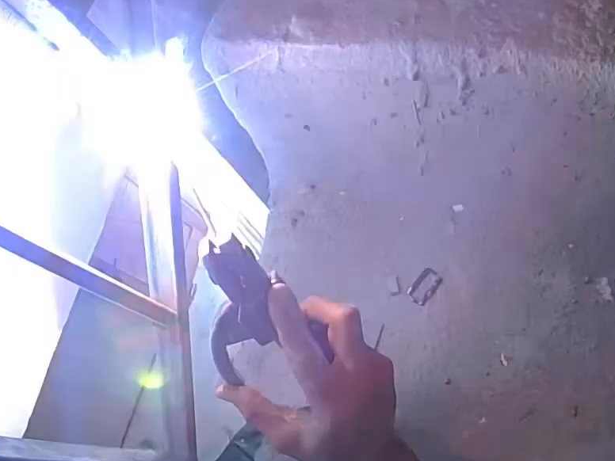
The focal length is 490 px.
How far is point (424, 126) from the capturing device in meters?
0.388

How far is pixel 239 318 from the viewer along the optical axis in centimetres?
30.8

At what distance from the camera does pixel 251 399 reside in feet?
1.127

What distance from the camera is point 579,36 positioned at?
282mm

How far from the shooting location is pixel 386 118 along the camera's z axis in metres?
0.394

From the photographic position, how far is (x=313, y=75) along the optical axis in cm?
37.1

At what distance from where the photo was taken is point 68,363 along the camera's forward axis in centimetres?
51.7

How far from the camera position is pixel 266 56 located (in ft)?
1.198

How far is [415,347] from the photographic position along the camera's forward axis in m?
0.449

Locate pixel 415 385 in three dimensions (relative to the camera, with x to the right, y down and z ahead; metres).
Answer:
(0.108, 0.139, 0.435)

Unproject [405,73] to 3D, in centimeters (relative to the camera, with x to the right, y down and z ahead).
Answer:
(7.6, -11.1, 33.8)
